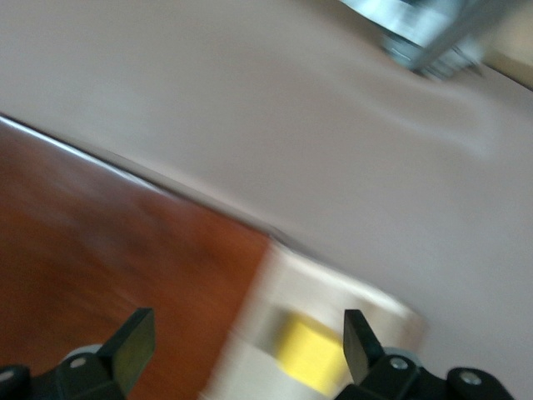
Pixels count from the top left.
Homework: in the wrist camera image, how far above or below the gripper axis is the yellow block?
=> Down 14.9 centimeters.
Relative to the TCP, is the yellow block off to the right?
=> Yep.
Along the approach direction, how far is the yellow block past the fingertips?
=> 26.7 centimeters.
